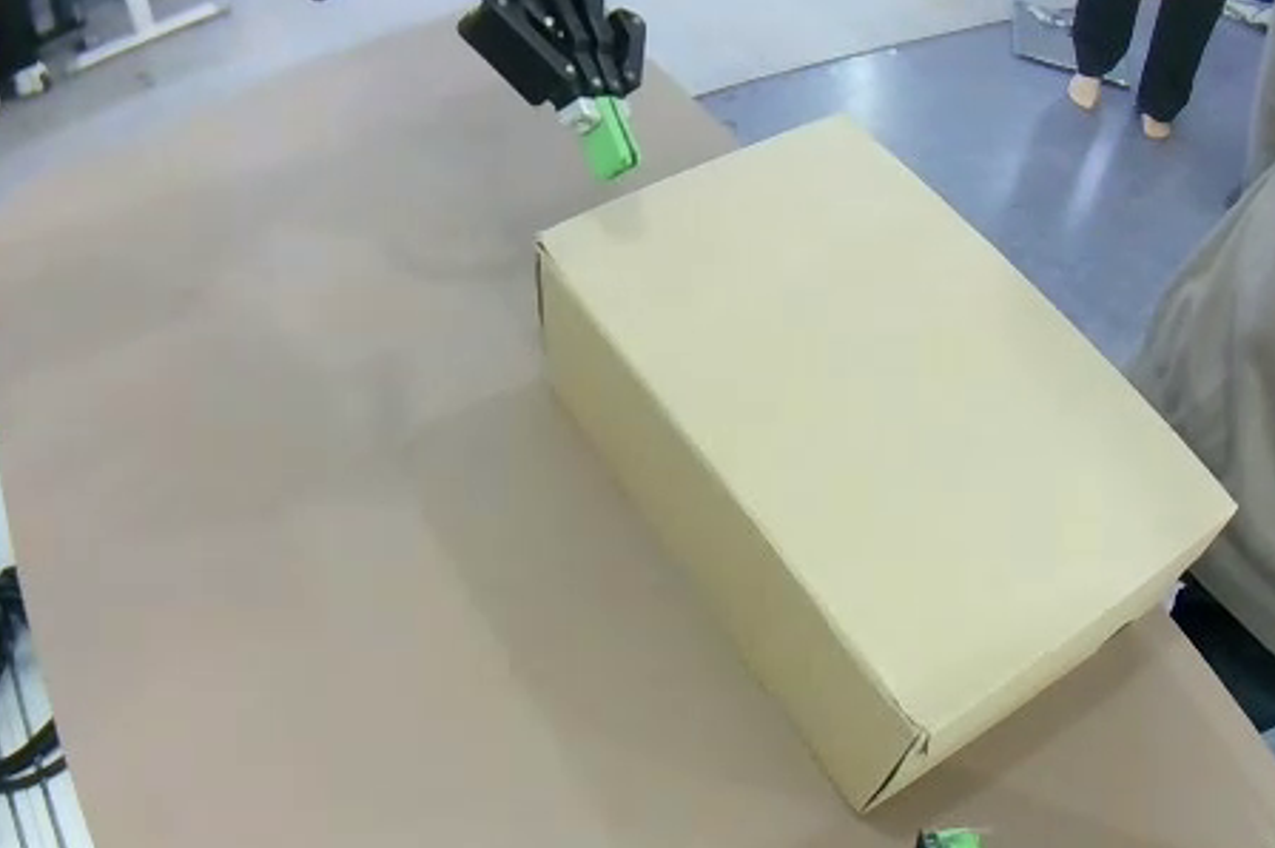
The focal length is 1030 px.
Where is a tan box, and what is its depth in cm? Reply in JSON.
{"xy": [920, 499], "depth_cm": 45.9}
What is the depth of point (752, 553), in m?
0.47
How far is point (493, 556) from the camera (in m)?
0.58
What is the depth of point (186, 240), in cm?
71.8
